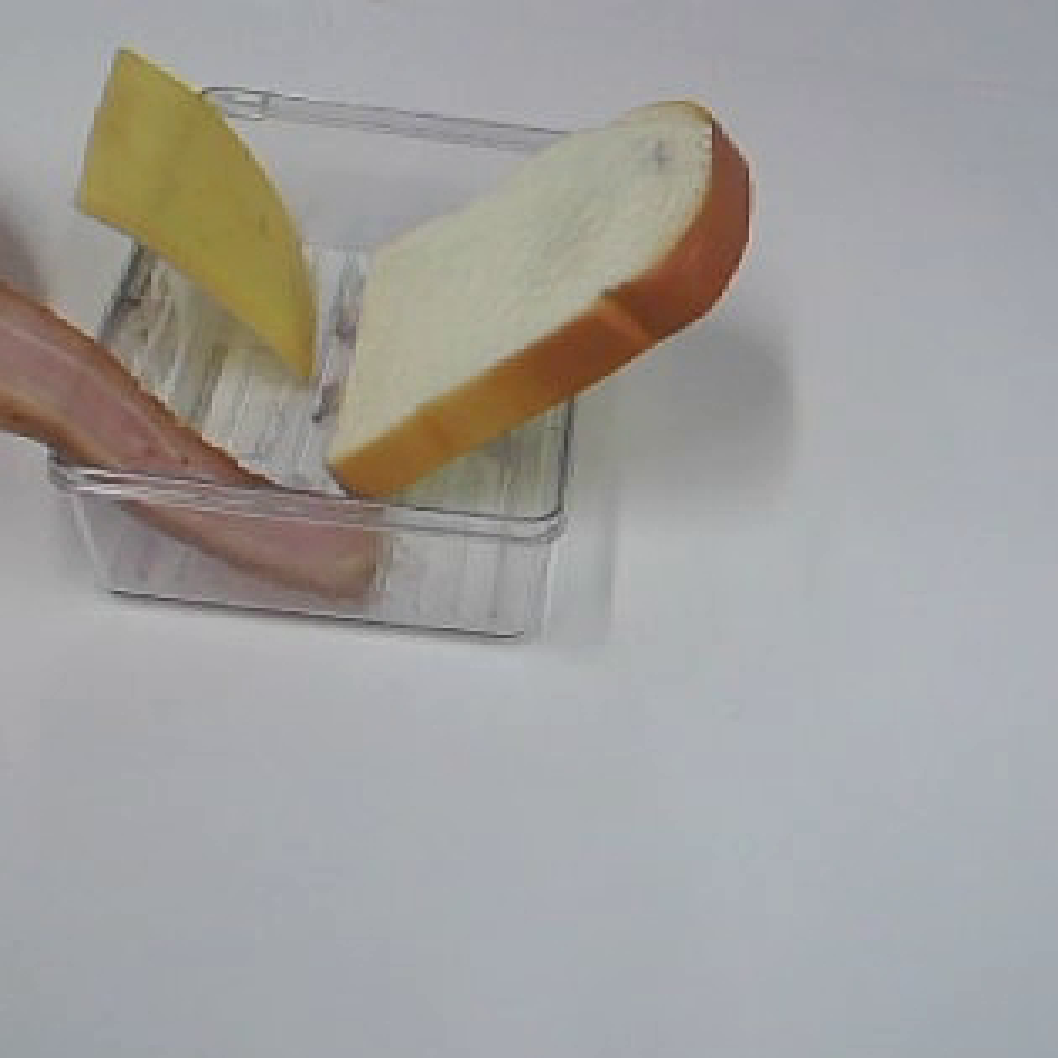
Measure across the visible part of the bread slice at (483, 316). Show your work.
True size ≈ 13.1 cm
Edge pixels: (341, 402), (744, 160)
Size in pixels = √((744 − 341)² + (402 − 160)²) = 470 px
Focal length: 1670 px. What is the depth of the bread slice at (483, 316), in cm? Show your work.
Distance from the camera = focal length × true size ÷ size in pixels = 1670 × 13.1 ÷ 470 = 46.5 cm
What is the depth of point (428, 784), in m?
0.426
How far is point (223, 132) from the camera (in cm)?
52.2
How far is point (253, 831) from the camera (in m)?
0.413
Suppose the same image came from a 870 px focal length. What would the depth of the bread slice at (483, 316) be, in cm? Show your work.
Distance from the camera = focal length × true size ÷ size in pixels = 870 × 13.1 ÷ 470 = 24.2 cm
